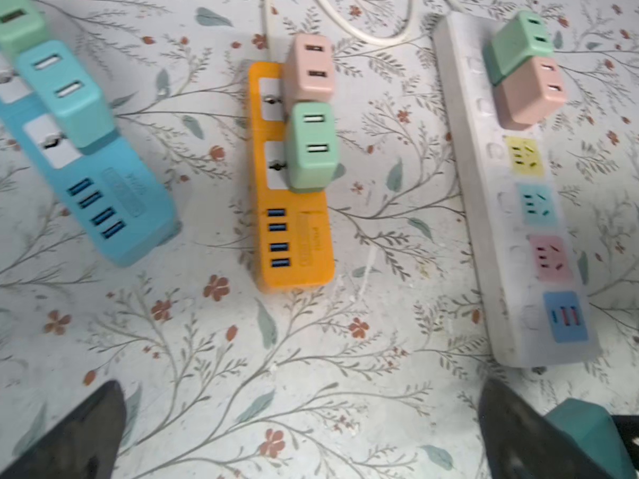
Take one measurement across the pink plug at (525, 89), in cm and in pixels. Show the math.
Actual size ≈ 4.4 cm
Opposite edges: (513, 71), (544, 117)
Size in the image = √((544 - 513)² + (117 - 71)²) = 55 px
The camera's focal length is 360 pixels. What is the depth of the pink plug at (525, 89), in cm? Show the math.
Distance = focal length · actual size / size in the image = 360 · 4.4 / 55 = 28.8 cm
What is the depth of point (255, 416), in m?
0.23
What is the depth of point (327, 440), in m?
0.23
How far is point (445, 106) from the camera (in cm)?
35.0
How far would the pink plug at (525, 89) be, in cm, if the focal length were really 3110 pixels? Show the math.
Distance = focal length · actual size / size in the image = 3110 · 4.4 / 55 = 248.8 cm
